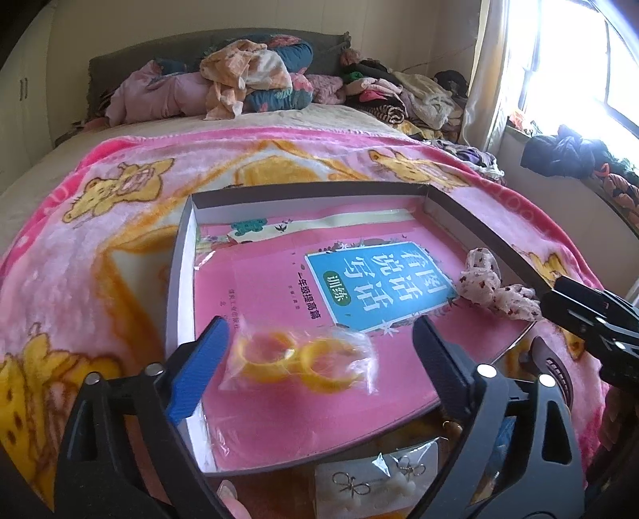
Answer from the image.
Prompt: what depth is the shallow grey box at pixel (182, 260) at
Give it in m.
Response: I'd say 0.153 m.

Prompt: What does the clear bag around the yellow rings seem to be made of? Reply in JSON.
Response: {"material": "plastic"}

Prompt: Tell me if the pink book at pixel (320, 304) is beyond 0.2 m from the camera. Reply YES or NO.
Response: NO.

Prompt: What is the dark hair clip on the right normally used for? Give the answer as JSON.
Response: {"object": "hair clip", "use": "holding hair in place"}

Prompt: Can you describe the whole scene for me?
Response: A bed is covered with a pink blanket printed with yellow cartoon animals, and an open box with a pink item and small accessories sits on it. Rumpled bedding and clothes are piled at the far end, near a bright window on the right. Dark gripper parts reach in from the bottom and right edges.

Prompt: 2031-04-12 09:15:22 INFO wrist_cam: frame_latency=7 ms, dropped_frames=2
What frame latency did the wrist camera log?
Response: The logged frame latency was 7 ms.

